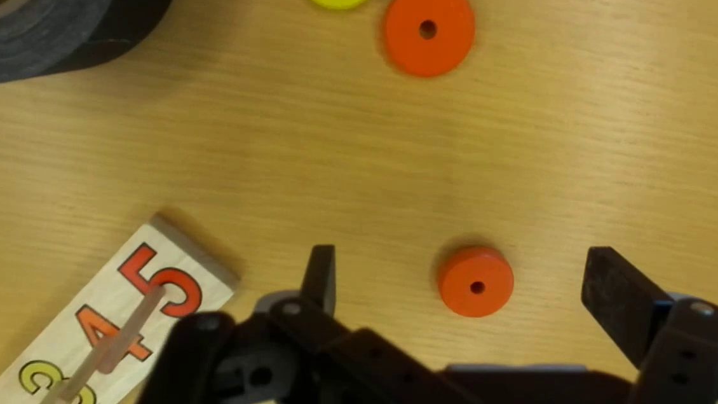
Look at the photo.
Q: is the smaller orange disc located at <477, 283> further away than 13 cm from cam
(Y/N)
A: Y.
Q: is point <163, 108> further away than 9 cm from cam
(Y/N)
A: Y.
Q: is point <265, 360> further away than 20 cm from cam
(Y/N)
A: N.
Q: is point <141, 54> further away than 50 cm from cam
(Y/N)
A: N.
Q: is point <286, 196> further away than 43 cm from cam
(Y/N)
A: N.
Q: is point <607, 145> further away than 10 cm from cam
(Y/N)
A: Y.
